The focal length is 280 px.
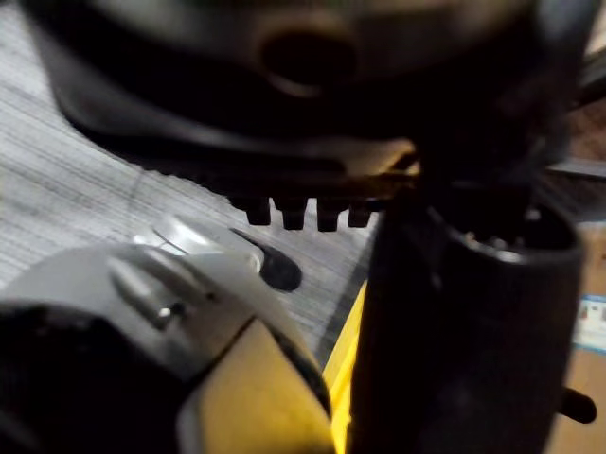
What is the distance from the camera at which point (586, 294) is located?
346mm

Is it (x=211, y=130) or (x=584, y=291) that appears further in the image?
(x=584, y=291)

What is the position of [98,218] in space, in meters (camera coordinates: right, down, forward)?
(-0.402, -0.049, 0.528)

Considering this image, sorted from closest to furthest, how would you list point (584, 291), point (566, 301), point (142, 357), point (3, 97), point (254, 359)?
point (566, 301)
point (142, 357)
point (254, 359)
point (584, 291)
point (3, 97)

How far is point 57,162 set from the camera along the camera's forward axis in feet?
1.66

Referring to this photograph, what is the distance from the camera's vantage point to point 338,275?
2.140ft

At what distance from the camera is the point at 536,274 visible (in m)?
0.04

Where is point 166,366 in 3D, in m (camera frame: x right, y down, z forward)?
(-0.033, 0.027, 0.063)

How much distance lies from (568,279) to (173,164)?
0.236 ft

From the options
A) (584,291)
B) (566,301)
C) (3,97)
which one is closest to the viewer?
(566,301)

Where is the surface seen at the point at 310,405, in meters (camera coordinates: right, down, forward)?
(-0.002, 0.052, 0.093)

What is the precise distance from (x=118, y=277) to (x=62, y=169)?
24.51 inches

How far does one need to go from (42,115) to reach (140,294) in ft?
2.17

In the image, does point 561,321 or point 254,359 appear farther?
point 254,359

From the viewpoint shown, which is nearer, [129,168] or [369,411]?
[369,411]

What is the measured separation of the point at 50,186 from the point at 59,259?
2.019ft

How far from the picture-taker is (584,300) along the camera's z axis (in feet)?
1.13

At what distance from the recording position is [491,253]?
0.04 m

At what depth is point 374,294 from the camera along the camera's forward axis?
0.207 feet

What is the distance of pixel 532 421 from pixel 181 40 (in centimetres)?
7.9

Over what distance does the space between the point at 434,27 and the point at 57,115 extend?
0.69 metres

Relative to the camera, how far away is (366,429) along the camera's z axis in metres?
0.07

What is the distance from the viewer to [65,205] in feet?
1.69
